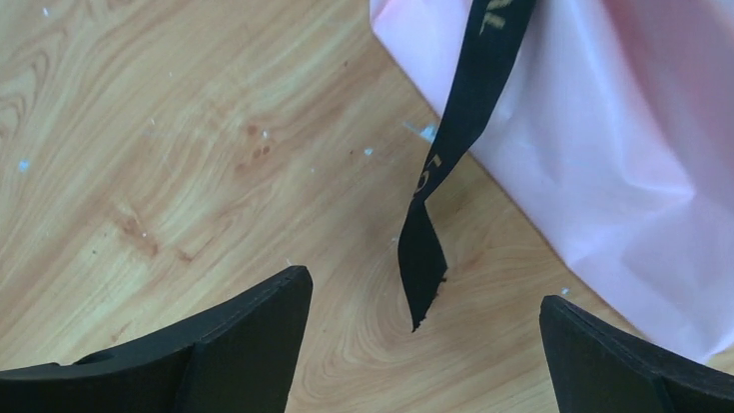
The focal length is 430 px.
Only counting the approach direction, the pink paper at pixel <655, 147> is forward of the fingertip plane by 3 centimetres.
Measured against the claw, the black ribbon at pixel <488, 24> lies right.
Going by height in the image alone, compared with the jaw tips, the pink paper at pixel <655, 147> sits higher.
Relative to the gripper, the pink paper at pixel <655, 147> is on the right.
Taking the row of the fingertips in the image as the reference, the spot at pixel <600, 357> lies below it.
